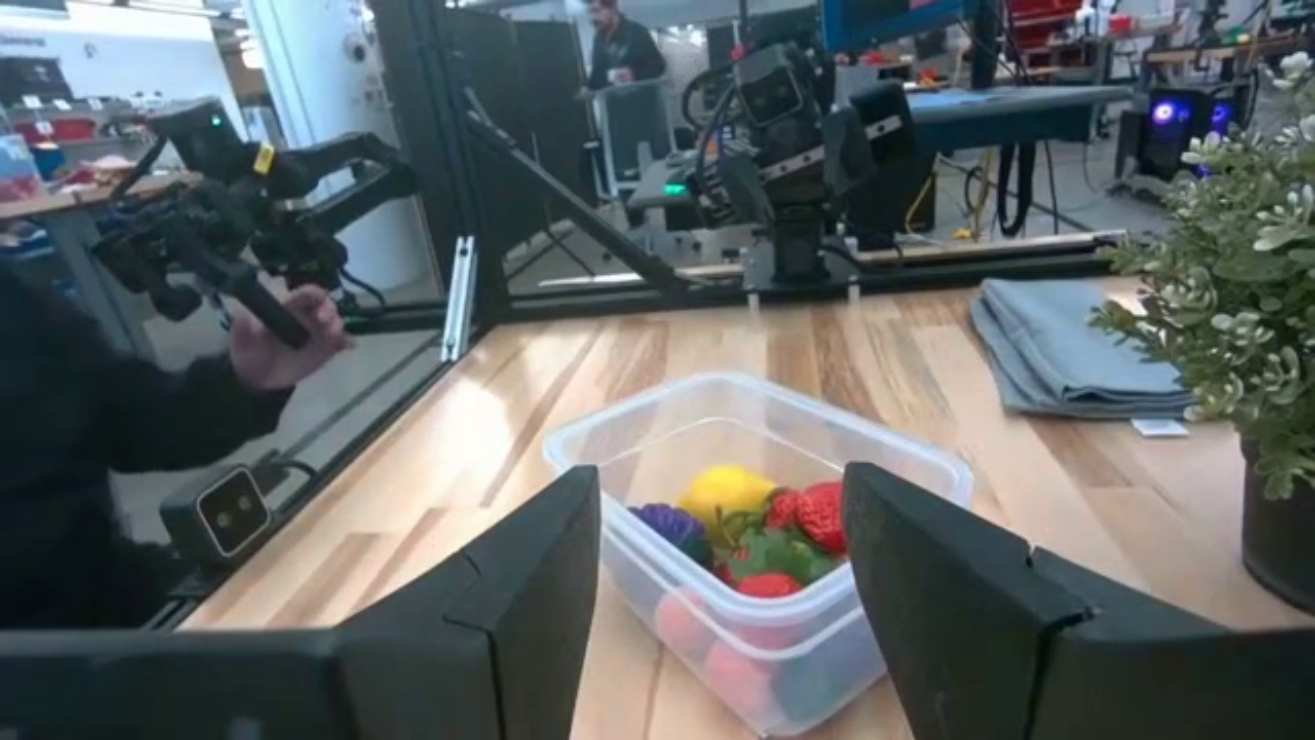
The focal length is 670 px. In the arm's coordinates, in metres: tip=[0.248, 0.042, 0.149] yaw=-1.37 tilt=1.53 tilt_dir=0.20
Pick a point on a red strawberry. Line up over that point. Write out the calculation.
Red strawberry: at (818, 500)
Where the gripper would land: below the image
Gap right in the image: about 0.053 m
Gap up in the image: about 0.165 m
Image right, in the arm's axes = (cos(yaw), sin(yaw)) = (cos(-1.37), sin(-1.37)) = (0.199, -0.980)
Image up, in the arm's axes = (-sin(yaw), cos(yaw)) = (0.980, 0.199)
Move = gap right * image right + gap up * image up = 0.053 * (0.199, -0.980) + 0.165 * (0.980, 0.199) = (0.172, -0.019) m
New position = tip + move = (0.248, 0.042) + (0.172, -0.019) = (0.420, 0.023) m
Distance to move = sqrt(0.172^2 + (-0.019)^2) = 0.173 m
Lined up before moving (within 0.02 m)? 0.173 >= 0.02, so no
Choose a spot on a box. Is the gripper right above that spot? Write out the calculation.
Box: at (709, 420)
Where the gripper would land: below the image
Gap right in the image: about 0.009 m
Gap up in the image: about 0.243 m
Image right, in the arm's axes = (cos(yaw), sin(yaw)) = (cos(-1.37), sin(-1.37)) = (0.199, -0.980)
Image up, in the arm's axes = (-sin(yaw), cos(yaw)) = (0.980, 0.199)
Move = gap right * image right + gap up * image up = 0.009 * (0.199, -0.980) + 0.243 * (0.980, 0.199) = (0.240, 0.040) m
New position = tip + move = (0.248, 0.042) + (0.240, 0.040) = (0.488, 0.082) m
Distance to move = sqrt(0.240^2 + 0.040^2) = 0.243 m
Lined up (within 0.02 m)? 0.243 >= 0.02, so no
